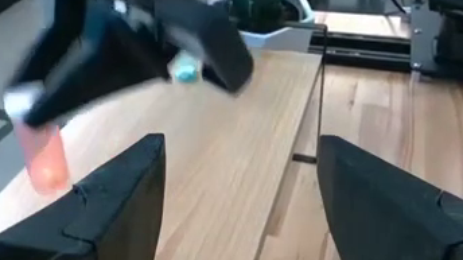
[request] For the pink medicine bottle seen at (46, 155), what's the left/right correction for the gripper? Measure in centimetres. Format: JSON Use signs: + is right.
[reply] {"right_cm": -10.7}
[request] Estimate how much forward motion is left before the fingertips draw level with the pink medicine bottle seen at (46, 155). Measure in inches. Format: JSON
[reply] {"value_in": 5.1}
